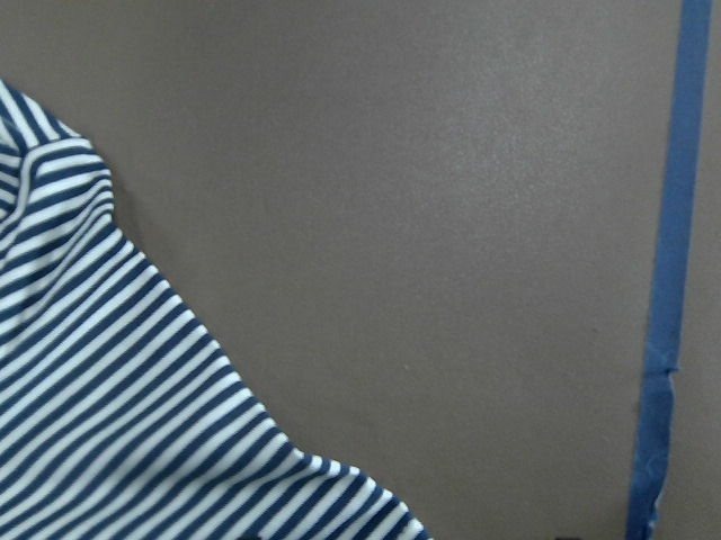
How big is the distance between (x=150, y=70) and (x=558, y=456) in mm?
182

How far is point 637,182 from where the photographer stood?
0.555 feet

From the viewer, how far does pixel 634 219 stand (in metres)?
0.167

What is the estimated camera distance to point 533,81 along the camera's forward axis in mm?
176

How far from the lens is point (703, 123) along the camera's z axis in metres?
0.172

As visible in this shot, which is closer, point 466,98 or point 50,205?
point 50,205

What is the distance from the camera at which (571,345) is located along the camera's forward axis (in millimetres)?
160

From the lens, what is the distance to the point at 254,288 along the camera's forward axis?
165 mm

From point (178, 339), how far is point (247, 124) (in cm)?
7.4

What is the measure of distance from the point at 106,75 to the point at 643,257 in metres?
0.188

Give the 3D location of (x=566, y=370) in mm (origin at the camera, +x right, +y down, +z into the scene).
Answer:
(62, 31, 159)

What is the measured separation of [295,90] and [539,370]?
0.395ft

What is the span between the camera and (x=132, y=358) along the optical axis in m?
0.152

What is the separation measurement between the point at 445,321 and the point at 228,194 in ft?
0.266

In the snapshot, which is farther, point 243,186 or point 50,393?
point 243,186

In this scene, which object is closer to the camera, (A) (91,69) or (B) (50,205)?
(B) (50,205)

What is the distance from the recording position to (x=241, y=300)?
16.4cm

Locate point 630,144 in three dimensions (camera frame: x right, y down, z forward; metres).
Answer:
(0.088, -0.041, 0.172)

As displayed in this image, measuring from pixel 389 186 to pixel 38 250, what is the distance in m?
0.107

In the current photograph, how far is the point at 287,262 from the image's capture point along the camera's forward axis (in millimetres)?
166

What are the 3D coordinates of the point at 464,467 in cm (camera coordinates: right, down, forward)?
(3.0, 5.9, 15.4)
